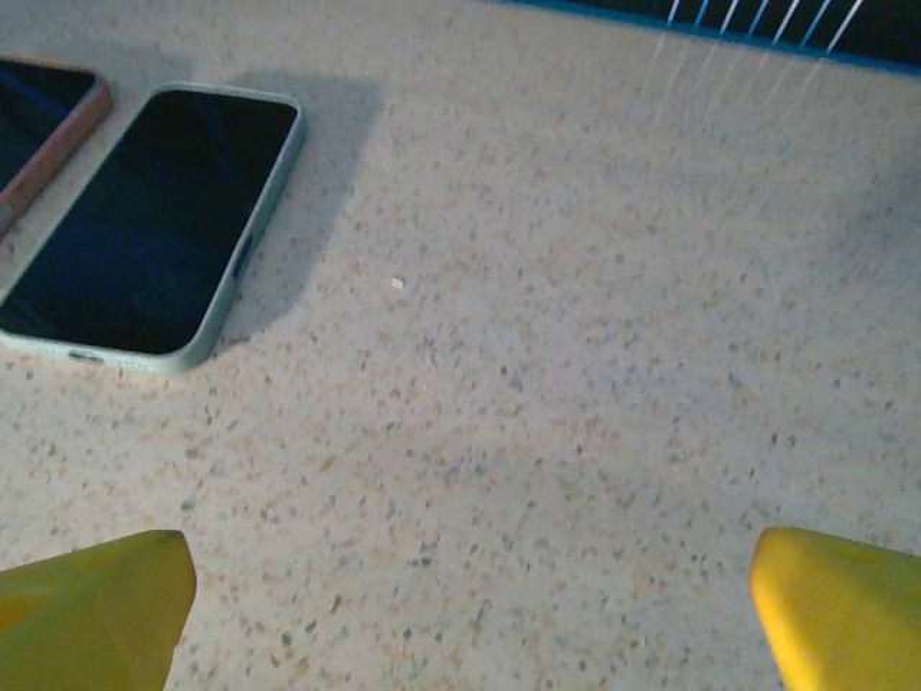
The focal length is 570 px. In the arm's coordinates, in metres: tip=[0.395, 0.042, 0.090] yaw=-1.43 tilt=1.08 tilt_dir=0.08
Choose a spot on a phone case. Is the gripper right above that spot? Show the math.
Phone case: at (65, 140)
Spot straight below the gripper: (441, 637)
Offset right in the image ≈ -0.169 m
Offset up in the image ≈ 0.191 m
Image right, in the arm's axes = (cos(yaw), sin(yaw)) = (cos(-1.43), sin(-1.43)) = (0.140, -0.990)
Image up, in the arm's axes = (-sin(yaw), cos(yaw)) = (0.990, 0.140)
Move = offset right · image right + offset up · image up = -0.169 · (0.140, -0.990) + 0.191 · (0.990, 0.140) = (0.165, 0.194) m
Goal = tip + move = (0.395, 0.042) + (0.165, 0.194) = (0.560, 0.236) m
Distance to move = √(0.165² + 0.194²) = 0.255 m
Lined up (within 0.02 m)? 0.255 ≥ 0.02, so no
